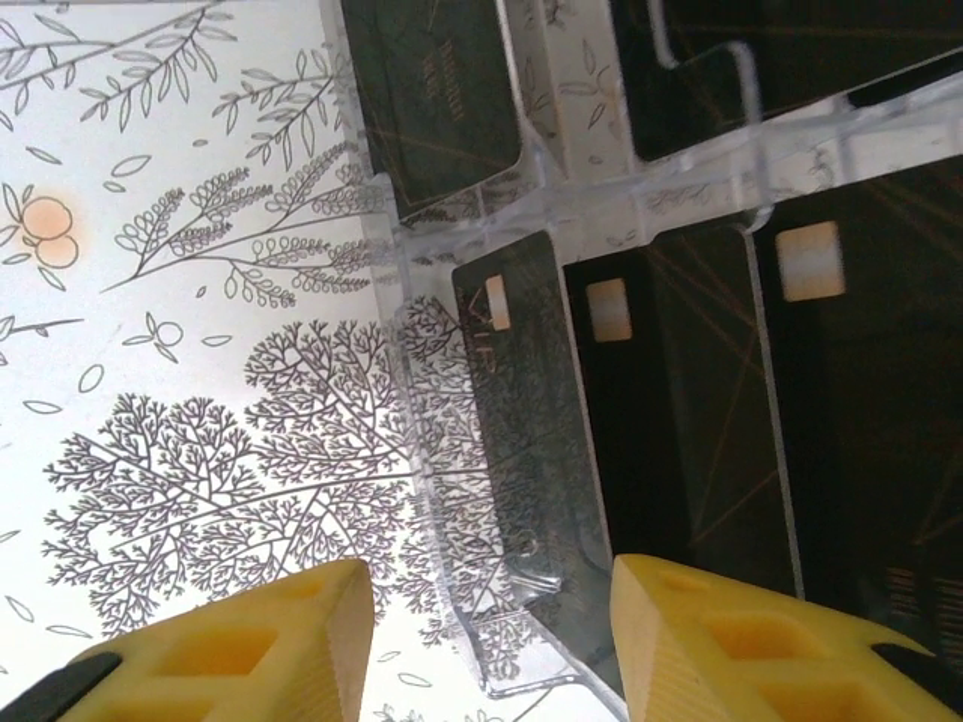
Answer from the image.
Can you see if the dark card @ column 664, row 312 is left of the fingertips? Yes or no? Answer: no
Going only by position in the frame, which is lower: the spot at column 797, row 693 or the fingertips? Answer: the spot at column 797, row 693
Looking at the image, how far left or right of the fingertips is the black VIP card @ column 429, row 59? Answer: left 0.5 in
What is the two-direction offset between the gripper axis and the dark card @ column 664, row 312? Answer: right 1.1 in, up 1.5 in
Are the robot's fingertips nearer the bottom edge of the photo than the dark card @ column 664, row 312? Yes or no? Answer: yes
